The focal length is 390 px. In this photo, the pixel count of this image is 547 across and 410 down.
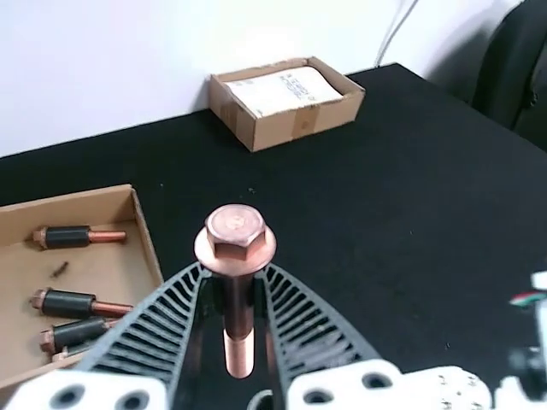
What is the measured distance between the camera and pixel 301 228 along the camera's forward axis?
41.1cm

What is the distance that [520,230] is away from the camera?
18.00 inches

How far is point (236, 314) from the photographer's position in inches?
5.07

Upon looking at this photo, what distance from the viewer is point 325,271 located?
376mm

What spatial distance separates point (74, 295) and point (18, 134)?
0.219m

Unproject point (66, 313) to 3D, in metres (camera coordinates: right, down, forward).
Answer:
(-0.162, 0.084, 0.304)

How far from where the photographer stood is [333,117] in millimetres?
547

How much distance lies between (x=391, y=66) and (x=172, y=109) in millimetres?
451

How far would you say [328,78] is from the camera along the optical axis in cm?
58.5

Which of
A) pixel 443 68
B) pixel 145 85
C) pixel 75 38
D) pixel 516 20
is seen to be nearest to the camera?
pixel 75 38

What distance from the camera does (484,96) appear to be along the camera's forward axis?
798 mm

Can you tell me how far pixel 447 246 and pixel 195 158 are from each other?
0.307 m

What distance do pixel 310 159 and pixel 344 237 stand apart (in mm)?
134

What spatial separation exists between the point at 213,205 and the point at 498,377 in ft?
1.006

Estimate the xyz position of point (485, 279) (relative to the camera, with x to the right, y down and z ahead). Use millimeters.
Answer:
(216, 75, 395)

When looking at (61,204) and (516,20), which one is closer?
(61,204)

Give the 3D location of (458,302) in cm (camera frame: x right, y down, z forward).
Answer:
(17.7, 9.3, 37.1)

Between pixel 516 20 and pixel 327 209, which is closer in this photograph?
pixel 327 209

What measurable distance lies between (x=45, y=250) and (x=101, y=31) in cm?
23.0

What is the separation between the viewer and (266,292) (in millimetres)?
108

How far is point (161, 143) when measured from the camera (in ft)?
1.587

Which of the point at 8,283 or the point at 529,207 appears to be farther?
the point at 529,207

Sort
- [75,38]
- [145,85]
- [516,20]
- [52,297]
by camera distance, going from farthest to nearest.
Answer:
[516,20]
[145,85]
[75,38]
[52,297]
